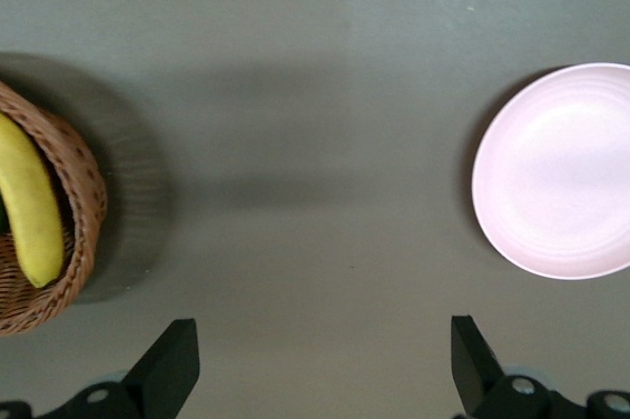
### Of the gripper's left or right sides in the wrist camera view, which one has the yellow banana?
left

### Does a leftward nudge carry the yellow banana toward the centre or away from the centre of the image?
away from the centre

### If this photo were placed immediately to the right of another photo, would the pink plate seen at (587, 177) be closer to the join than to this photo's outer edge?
no

